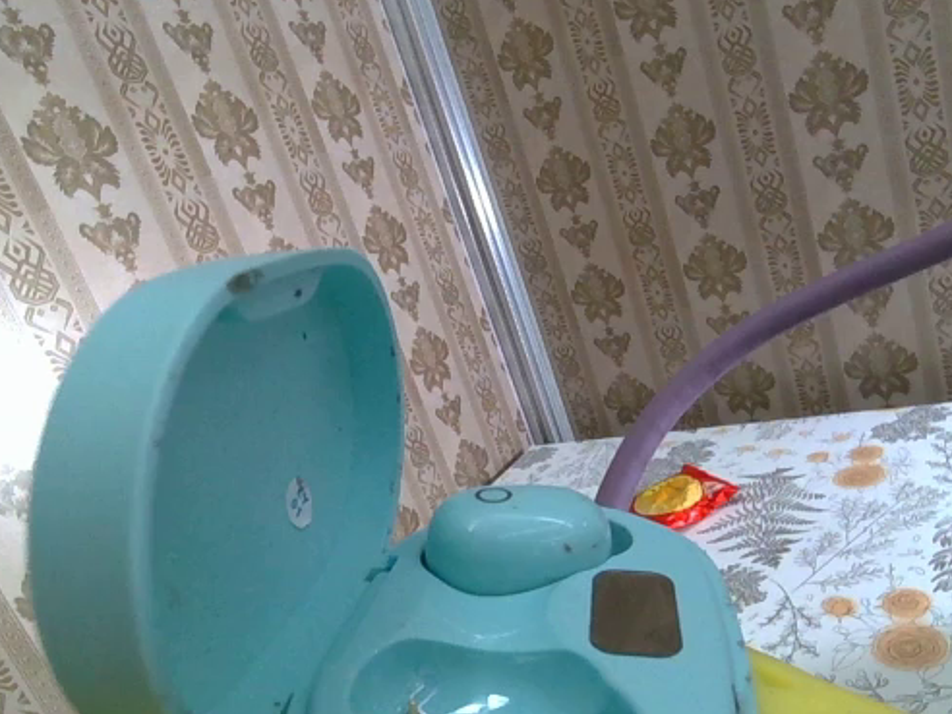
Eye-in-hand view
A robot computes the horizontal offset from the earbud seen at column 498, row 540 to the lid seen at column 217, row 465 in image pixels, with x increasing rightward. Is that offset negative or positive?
negative
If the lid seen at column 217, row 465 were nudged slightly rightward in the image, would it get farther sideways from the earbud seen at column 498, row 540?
no
